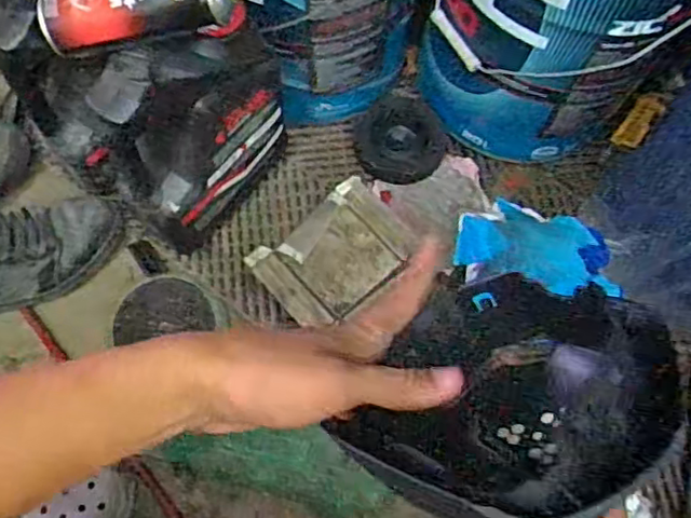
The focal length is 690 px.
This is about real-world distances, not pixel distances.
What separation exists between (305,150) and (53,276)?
352 mm

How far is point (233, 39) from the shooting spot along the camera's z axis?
0.678m

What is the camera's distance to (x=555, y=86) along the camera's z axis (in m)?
0.761

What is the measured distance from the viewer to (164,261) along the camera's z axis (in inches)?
33.57

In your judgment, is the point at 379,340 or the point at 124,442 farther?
the point at 379,340

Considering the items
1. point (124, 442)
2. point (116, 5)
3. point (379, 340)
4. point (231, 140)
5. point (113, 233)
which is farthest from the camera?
point (113, 233)

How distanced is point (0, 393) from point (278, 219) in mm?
587

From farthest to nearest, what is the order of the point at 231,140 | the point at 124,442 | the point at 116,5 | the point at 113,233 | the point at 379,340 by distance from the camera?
the point at 113,233
the point at 231,140
the point at 116,5
the point at 379,340
the point at 124,442

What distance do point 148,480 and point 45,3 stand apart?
0.493 m

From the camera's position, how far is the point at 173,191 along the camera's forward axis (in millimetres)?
757

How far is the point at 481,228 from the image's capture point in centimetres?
64.5

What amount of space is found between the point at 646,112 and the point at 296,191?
460 millimetres

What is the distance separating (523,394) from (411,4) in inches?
21.60

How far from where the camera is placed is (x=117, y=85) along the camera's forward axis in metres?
0.612

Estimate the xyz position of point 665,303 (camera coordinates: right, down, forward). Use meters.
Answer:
(0.315, 0.044, 0.684)

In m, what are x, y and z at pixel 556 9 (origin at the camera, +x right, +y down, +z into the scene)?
(0.199, -0.235, 0.653)

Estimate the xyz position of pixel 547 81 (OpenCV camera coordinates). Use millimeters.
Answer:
(219, -192, 750)

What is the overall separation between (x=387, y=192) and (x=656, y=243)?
12.89 inches

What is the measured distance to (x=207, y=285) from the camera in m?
0.846

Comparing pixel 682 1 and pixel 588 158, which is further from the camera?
pixel 588 158

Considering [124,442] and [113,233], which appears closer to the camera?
[124,442]

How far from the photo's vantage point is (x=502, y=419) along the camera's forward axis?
0.416 metres

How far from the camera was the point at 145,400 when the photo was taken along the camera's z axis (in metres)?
0.327
